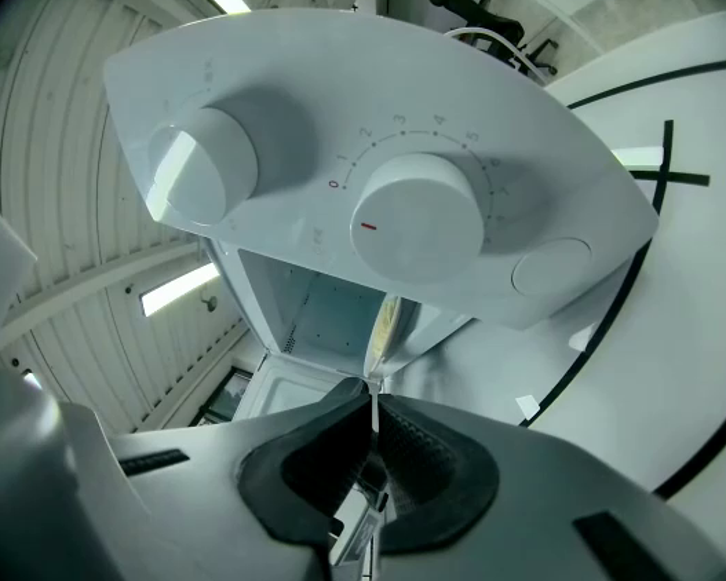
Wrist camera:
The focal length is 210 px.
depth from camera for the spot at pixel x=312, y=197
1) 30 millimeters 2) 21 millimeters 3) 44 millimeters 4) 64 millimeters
4
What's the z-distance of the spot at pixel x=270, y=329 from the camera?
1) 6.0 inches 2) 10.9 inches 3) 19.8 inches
2
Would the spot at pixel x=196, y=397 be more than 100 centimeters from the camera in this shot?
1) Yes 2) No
1
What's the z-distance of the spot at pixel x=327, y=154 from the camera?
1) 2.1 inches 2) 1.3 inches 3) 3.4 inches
1
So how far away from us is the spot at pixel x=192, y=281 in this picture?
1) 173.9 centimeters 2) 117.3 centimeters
1
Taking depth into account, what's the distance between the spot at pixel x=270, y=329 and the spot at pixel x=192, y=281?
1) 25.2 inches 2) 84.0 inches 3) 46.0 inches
2
